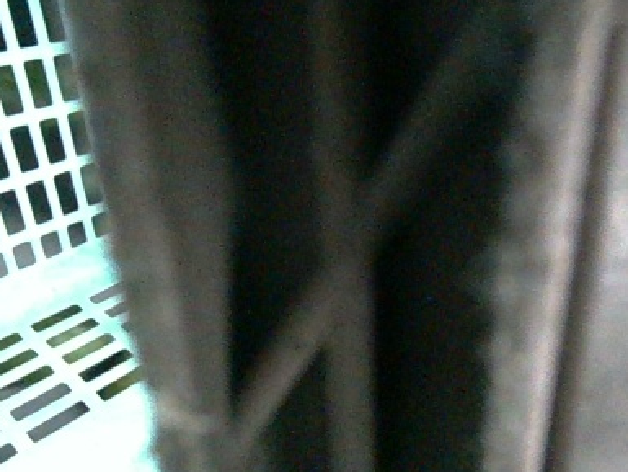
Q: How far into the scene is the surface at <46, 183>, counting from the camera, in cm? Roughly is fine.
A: ~31 cm
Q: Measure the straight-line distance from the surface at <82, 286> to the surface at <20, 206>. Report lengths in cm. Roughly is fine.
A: ~5 cm
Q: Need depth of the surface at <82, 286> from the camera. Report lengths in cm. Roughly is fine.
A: ~33 cm
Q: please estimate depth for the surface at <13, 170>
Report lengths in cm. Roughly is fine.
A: ~30 cm
